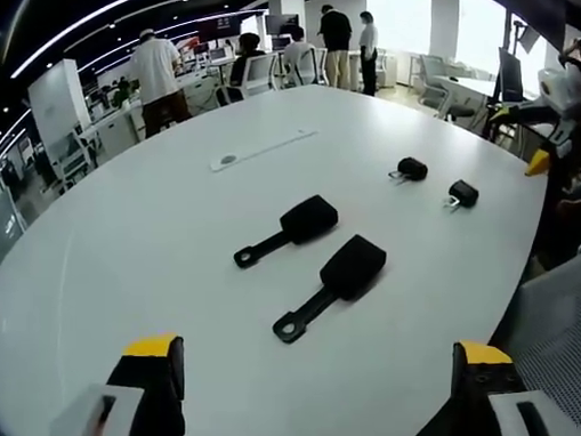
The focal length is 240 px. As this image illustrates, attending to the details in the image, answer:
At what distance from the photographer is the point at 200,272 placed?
322mm

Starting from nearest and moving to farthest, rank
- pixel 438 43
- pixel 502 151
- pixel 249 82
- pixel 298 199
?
pixel 298 199 → pixel 502 151 → pixel 249 82 → pixel 438 43

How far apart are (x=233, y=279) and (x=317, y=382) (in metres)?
0.169

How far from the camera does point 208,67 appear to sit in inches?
110.33

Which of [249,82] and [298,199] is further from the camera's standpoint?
[249,82]

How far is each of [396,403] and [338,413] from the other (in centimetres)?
5.8

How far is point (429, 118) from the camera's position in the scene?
0.688m

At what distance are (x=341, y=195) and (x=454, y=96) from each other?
7.541ft

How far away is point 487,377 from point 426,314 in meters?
0.206

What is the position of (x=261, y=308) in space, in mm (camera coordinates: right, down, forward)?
(-35, 107, 271)

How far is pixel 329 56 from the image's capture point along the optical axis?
303.4 cm

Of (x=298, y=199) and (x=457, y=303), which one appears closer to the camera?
(x=457, y=303)

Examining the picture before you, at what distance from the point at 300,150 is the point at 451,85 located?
2190 mm

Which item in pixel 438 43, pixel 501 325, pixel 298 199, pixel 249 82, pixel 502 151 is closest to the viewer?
pixel 501 325

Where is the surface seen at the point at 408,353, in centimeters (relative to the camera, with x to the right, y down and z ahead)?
(12.1, 14.3, 20.4)

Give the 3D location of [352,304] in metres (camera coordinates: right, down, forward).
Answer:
(0.070, 0.100, 0.261)

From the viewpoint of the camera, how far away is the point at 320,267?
30.4 centimetres

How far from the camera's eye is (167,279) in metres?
0.319

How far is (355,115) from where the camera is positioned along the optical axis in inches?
27.81

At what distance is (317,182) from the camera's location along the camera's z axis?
445mm

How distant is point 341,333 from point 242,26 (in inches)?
179.91

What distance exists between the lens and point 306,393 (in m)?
0.192
